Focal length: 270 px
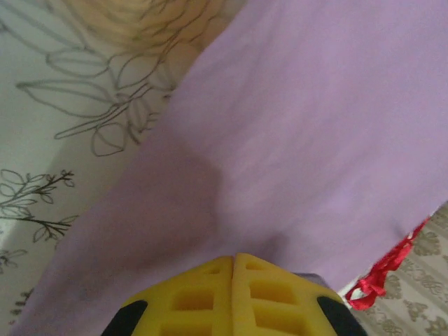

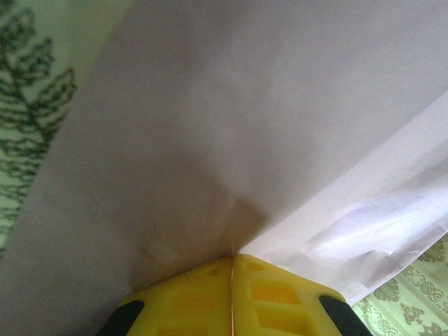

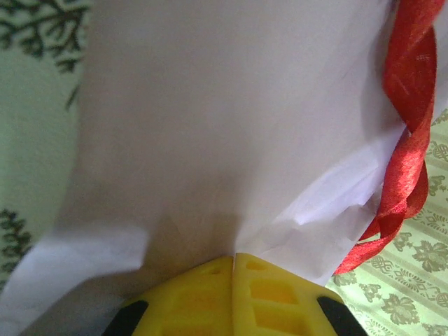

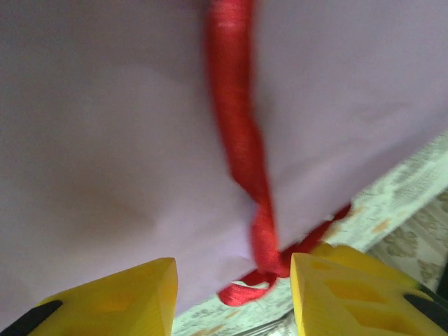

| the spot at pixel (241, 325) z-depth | 17.6 inches |
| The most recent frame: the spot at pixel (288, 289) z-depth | 16.6 inches |
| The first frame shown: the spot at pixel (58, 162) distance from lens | 2.5 inches |
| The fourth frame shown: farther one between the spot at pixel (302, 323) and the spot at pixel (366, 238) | the spot at pixel (366, 238) |
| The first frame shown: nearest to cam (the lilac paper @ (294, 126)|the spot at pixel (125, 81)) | the spot at pixel (125, 81) |
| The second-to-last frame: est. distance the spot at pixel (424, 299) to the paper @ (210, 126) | 29.0 inches |
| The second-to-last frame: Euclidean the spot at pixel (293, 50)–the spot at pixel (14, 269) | 2.7 inches |
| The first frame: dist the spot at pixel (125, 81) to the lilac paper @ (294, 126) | 2.4 inches |
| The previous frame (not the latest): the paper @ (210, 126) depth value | 2.3 inches |
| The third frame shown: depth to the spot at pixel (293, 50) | 2.6 inches |
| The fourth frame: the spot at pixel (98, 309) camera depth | 2.6 inches |
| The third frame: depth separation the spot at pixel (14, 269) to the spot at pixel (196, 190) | 1.0 inches |
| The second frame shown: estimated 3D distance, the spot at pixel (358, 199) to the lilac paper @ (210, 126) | 3.5 inches |
